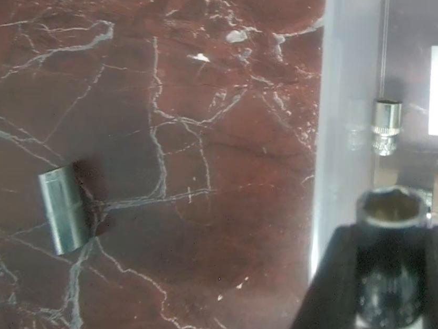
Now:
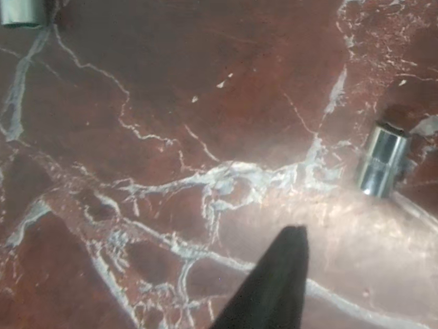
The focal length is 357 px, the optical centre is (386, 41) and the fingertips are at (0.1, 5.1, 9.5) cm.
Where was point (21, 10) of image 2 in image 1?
[70, 243]
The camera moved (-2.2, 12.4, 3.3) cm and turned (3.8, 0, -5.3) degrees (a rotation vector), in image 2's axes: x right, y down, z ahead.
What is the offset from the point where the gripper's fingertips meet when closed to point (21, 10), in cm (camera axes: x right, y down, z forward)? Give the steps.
Same point in image 1: (70, 243)
Lens distortion: small, but non-square pixels can throw off triangulation
Depth ≈ 17.9 cm
Right of the camera ≈ -18.3 cm
Down from the camera ≈ -1.4 cm
Offset = (right, down, depth) − fingertips = (-18.3, -1.4, 17.9) − (0.1, 5.1, 9.5) = (-18.4, -6.5, 8.4) cm
Between the fingers? no
